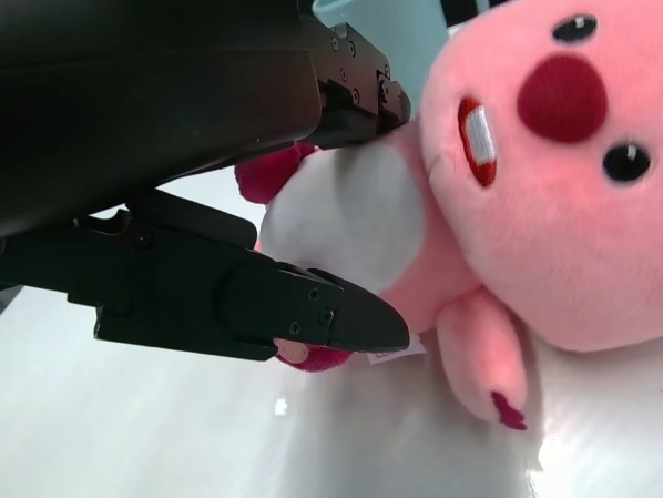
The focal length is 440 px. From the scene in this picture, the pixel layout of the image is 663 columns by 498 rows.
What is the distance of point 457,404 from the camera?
176 mm

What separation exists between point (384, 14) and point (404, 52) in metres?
0.03

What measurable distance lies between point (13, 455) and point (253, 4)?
33.0 centimetres

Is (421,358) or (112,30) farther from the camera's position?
(421,358)

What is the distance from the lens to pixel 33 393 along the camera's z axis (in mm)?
319

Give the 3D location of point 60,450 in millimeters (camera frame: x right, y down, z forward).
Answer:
(-163, 121, 261)

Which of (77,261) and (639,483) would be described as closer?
(77,261)

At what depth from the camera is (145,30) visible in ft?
0.21

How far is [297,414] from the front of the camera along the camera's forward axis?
0.20 m

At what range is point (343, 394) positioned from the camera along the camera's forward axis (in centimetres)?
20.2

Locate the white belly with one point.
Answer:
(345, 216)

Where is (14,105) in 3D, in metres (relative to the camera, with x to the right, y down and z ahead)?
(-0.039, -0.018, 0.054)

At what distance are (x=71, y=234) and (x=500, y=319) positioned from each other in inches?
5.17

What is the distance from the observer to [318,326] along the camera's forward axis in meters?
0.11

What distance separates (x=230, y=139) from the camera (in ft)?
0.24

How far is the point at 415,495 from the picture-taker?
158mm

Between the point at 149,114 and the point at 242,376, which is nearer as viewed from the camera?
the point at 149,114

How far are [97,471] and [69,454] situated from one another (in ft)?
0.11
